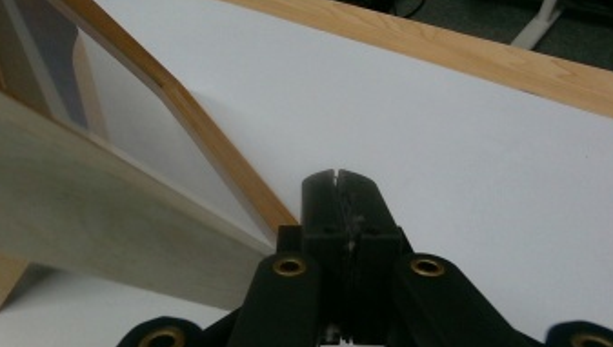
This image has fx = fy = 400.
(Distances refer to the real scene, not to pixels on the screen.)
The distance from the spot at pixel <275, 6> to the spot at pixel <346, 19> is 9.1 centimeters.
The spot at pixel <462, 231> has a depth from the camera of 22.7 centimeters.
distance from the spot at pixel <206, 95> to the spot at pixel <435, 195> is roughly 20.5 centimeters
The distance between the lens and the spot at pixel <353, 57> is 35.4 centimeters.
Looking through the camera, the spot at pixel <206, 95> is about 33.7 centimeters away.
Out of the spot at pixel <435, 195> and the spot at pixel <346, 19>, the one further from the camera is the spot at pixel <346, 19>.
